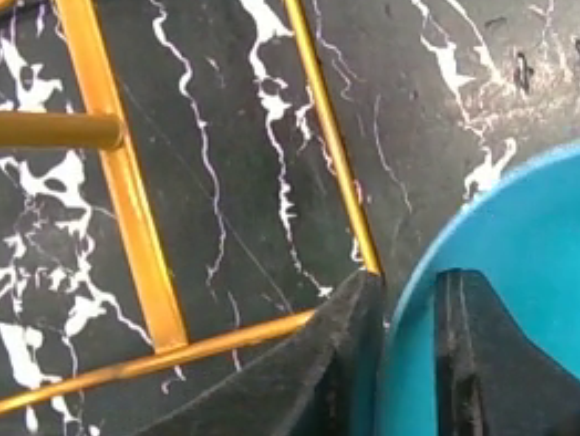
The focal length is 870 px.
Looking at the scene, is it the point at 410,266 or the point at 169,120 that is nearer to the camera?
the point at 410,266

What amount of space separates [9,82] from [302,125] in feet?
0.39

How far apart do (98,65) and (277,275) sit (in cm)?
9.4

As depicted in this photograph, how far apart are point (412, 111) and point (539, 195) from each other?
137mm

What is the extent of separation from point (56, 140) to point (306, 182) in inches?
3.53

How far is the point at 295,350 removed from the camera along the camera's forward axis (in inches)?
4.13

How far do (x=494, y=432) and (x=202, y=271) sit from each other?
259mm

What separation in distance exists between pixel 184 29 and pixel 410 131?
0.09 m

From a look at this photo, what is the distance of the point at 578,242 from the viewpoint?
169mm

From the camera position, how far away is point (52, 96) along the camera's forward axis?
351 millimetres

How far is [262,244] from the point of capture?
32.1 centimetres

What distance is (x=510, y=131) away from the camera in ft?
0.94

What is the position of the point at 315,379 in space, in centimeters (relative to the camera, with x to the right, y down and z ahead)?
(0.3, 1.7, 9.4)

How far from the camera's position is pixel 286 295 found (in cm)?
31.8

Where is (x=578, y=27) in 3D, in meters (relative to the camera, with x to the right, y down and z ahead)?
(0.095, -0.063, 0.275)

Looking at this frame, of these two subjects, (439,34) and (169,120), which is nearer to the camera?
(439,34)

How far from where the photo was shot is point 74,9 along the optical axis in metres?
0.29

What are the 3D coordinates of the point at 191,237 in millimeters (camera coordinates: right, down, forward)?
(-35, 7, 331)

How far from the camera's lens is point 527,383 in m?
0.09

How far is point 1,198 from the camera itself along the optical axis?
36.1 centimetres
